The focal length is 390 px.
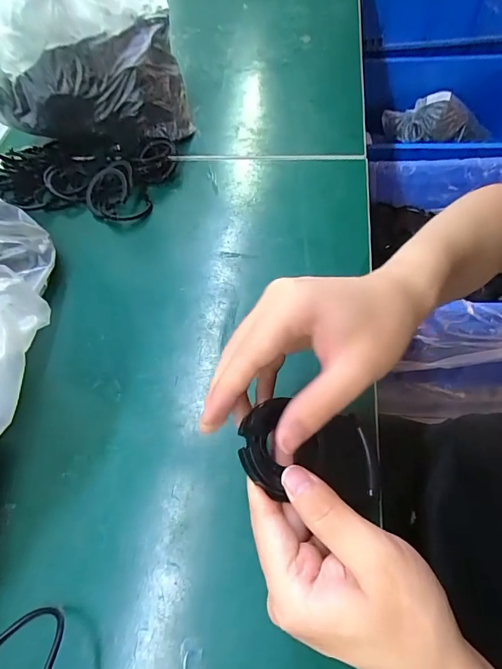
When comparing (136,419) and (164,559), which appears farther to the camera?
(136,419)

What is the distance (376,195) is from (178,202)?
2.069 ft

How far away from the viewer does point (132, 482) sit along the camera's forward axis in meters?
0.266

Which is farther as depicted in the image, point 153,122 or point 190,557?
point 153,122

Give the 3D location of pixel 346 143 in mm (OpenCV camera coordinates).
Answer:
(107, -209, 450)

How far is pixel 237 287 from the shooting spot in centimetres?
35.5

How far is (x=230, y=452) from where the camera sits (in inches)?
10.41

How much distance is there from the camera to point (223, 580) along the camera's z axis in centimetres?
22.7

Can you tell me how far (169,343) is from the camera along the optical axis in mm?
330

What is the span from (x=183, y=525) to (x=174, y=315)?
17.4 cm

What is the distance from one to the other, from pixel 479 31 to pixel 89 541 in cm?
149.0

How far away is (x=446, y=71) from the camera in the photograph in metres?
1.117

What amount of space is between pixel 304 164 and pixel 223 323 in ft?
0.726

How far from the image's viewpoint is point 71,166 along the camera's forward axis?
1.474 feet

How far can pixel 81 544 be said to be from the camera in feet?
0.809

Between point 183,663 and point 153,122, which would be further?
point 153,122

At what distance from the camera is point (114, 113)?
44.2 centimetres

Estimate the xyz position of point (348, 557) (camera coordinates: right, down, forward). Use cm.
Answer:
(4.4, 10.1, 16.5)

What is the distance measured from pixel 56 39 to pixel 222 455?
369 millimetres

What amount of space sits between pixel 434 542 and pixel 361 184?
15.29 inches

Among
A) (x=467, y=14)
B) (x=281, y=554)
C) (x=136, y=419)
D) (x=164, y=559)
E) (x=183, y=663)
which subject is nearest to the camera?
(x=281, y=554)

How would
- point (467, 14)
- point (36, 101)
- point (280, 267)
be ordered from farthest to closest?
point (467, 14)
point (36, 101)
point (280, 267)

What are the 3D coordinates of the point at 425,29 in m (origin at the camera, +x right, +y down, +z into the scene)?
(0.457, -0.789, 1.078)
